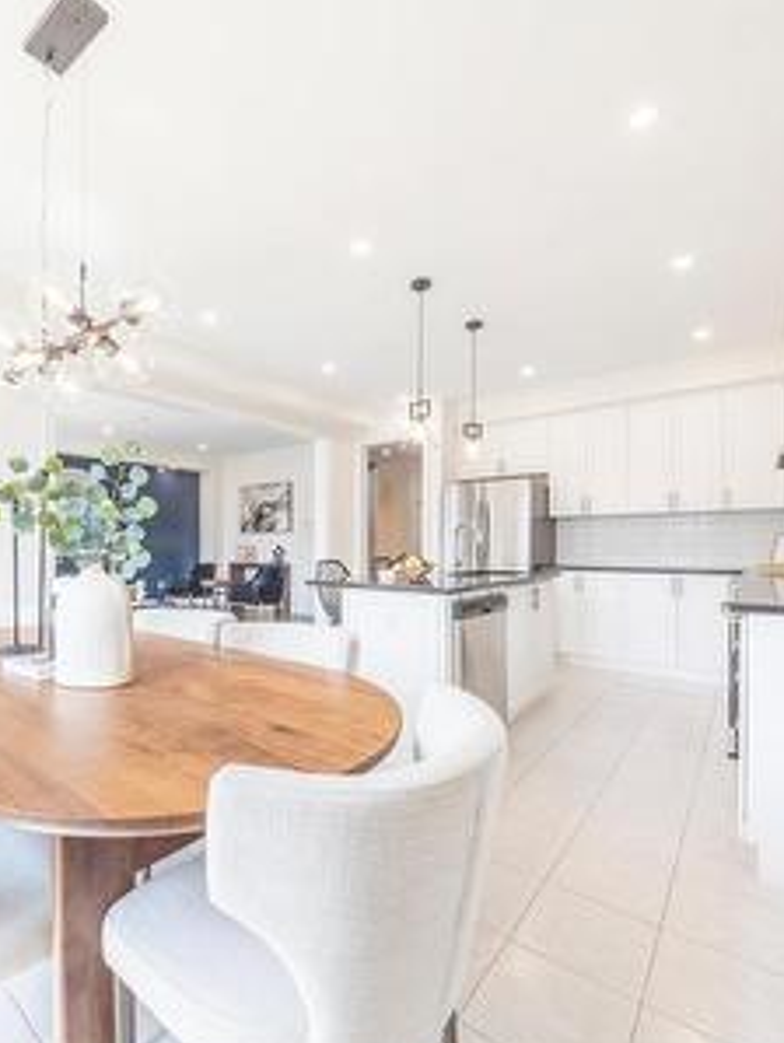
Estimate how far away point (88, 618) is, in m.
1.523
